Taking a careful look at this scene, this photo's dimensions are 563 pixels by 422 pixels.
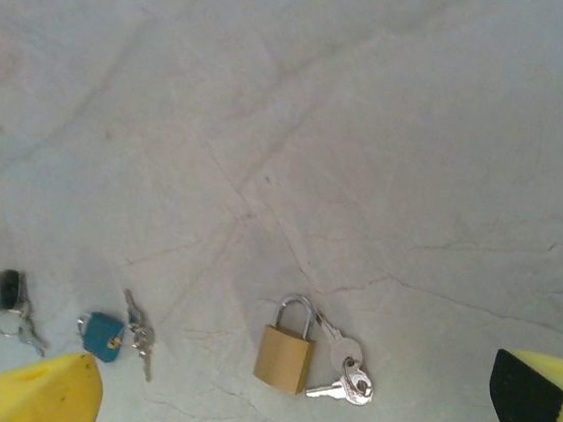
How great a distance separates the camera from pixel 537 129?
0.151 m

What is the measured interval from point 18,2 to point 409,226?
492 mm

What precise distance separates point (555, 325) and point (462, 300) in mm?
31

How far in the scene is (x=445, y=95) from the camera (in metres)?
0.172

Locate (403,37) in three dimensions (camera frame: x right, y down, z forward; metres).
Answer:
(0.058, -0.082, 0.188)

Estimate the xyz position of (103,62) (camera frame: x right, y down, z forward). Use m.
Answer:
(-0.142, -0.119, 0.324)

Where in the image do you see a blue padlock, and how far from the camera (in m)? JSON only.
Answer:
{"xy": [101, 333], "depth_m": 0.244}

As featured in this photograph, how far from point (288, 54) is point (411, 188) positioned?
0.107m

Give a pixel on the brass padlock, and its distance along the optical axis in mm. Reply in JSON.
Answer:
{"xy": [282, 358], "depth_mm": 177}

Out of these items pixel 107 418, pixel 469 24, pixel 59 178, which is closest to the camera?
pixel 469 24

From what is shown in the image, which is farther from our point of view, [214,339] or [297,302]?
[214,339]

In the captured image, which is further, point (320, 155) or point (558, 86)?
point (320, 155)

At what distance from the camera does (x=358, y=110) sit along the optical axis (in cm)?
19.3

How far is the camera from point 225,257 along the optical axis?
218mm

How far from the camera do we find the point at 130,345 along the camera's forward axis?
9.61 inches

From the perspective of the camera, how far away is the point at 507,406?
8.6 cm

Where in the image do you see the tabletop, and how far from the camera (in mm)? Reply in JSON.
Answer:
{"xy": [375, 130], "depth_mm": 186}

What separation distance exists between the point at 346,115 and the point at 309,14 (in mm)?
68

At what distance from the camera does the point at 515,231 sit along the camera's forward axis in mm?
147

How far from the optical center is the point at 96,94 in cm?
32.0
